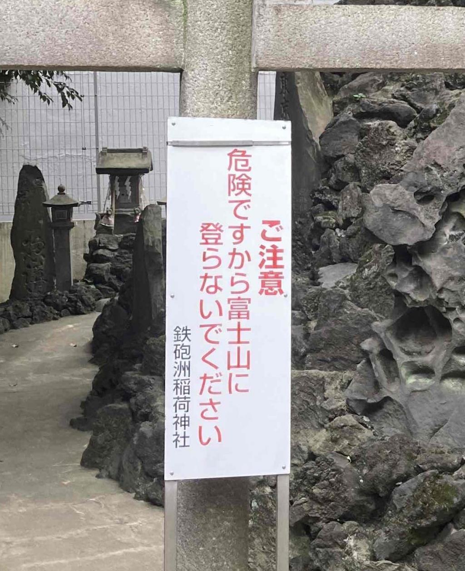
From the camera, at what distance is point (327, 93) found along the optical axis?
734 cm

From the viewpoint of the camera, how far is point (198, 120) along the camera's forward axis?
8.77 feet

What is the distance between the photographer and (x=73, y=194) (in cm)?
1448

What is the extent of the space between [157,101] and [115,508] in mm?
9978

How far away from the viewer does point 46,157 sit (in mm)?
14336

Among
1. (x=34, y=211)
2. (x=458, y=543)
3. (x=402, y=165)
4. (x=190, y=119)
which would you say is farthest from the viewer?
(x=34, y=211)

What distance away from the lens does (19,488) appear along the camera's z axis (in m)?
5.55

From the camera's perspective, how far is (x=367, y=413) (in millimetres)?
4242

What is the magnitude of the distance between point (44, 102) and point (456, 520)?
1214 centimetres

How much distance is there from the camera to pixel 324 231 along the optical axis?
253 inches

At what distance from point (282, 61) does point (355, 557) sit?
2.28 meters

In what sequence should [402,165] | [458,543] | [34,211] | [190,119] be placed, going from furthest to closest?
[34,211]
[402,165]
[458,543]
[190,119]

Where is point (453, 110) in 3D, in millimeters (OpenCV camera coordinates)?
(1148, -905, 4176)

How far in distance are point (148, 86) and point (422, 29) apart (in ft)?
37.7

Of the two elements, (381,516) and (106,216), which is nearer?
(381,516)

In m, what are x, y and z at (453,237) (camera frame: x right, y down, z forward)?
(1.10, -0.23, 3.98)

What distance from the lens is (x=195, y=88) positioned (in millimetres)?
2877

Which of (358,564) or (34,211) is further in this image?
(34,211)

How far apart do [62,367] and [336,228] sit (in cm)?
434

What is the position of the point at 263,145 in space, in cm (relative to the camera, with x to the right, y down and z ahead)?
(10, -47, 270)

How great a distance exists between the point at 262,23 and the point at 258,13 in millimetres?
38

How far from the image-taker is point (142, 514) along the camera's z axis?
199 inches

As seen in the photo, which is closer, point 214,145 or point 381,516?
point 214,145
